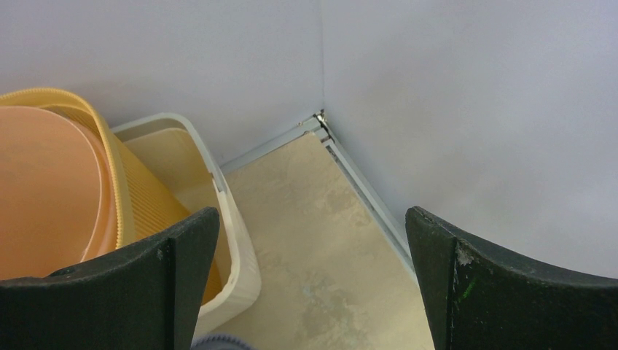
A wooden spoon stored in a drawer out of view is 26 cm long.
For this image, determine the depth of the spot at (x=235, y=31). Roughly 40.5 cm.
What distance separates the spot at (x=495, y=52) from the camera? Roughly 24.1 cm.
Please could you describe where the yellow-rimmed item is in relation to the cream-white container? The yellow-rimmed item is next to the cream-white container, partly in front of it.
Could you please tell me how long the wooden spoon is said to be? The wooden spoon is said to be 26 cm long.
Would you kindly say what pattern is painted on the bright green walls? The walls are plain and greyish-white, not green.
In terms of distance to the camera, which is greater: the spot at (x=450, y=254) or the spot at (x=234, y=241)? The spot at (x=234, y=241).
the depth at the spot at (x=605, y=211)? Roughly 22.3 cm.
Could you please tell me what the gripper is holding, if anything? Nothing; the jaws are open.
